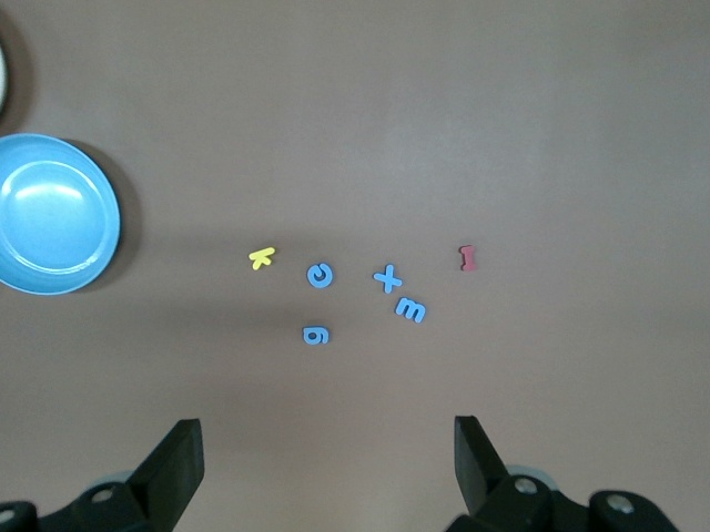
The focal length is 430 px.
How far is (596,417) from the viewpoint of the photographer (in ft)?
1.96

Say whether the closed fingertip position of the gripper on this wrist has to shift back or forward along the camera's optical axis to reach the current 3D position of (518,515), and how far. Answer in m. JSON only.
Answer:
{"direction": "back", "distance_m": 0.070}

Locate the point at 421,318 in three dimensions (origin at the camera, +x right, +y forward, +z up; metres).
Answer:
(0.084, 0.568, -0.067)

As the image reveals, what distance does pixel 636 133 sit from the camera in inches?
21.02

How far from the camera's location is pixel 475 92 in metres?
0.53

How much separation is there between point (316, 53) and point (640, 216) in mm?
460

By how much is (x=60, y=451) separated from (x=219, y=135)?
1.645 feet

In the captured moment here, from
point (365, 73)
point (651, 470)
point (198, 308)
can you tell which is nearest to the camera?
point (365, 73)

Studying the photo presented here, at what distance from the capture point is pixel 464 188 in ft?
1.79

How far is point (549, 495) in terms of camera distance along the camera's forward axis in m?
0.10

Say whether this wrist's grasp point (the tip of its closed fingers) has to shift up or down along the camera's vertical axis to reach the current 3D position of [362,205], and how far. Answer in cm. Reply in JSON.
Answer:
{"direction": "up", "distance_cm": 13.9}

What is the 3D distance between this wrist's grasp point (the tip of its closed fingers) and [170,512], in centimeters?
6.0

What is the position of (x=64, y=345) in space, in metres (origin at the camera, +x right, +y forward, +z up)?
(-0.399, 0.580, -0.106)

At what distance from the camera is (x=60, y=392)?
592mm

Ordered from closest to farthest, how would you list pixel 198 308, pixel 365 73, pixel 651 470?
pixel 365 73
pixel 198 308
pixel 651 470

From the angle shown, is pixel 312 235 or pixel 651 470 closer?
pixel 312 235

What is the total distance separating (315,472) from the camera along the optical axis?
611 millimetres

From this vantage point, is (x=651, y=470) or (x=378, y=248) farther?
(x=651, y=470)

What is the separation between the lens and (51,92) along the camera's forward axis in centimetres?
52.5

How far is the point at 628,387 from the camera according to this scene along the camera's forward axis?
0.59m

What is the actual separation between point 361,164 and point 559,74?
0.27 metres

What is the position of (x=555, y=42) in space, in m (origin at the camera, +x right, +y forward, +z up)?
(0.240, 0.517, 0.274)

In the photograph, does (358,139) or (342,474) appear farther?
(342,474)

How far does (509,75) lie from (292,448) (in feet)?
1.87

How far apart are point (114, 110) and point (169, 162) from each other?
3.54 inches

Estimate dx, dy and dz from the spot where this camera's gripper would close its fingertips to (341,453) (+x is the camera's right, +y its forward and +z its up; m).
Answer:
(-0.012, 0.443, -0.204)

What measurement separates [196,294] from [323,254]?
17.7 cm
